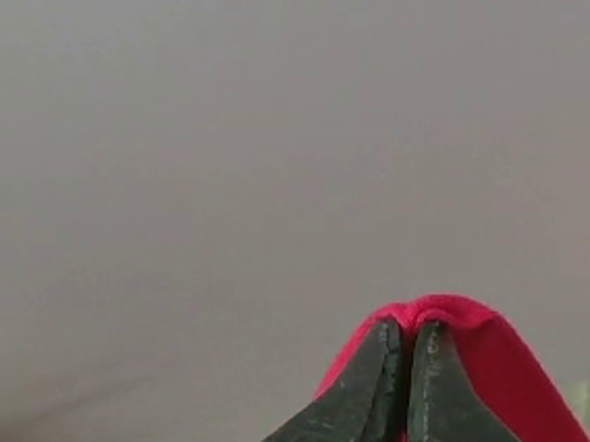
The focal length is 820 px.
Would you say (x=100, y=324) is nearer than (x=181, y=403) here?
Yes

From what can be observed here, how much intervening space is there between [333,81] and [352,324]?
9.64 inches

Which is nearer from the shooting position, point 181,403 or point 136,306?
point 136,306

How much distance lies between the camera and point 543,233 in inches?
26.07

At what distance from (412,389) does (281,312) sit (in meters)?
0.63

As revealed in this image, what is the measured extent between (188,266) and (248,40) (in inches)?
8.49

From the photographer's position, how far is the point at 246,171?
642 millimetres

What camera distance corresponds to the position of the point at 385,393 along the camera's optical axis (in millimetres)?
107

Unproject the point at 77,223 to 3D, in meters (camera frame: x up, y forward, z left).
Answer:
(-0.002, 0.683, 0.167)

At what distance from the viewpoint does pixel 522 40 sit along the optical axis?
556 millimetres

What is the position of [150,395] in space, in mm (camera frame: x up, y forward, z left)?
(-167, 811, 134)

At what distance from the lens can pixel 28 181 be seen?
2.166 feet

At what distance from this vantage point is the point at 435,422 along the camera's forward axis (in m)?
0.09

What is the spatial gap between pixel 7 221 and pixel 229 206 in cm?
17.3

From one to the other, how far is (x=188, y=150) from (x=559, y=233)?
0.31 meters

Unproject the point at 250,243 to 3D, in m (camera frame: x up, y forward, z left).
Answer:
(-0.019, 0.687, 0.034)

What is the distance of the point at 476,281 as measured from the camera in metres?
0.70

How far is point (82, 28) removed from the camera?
577 millimetres

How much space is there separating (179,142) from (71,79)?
84mm

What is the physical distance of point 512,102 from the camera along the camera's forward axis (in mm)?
589
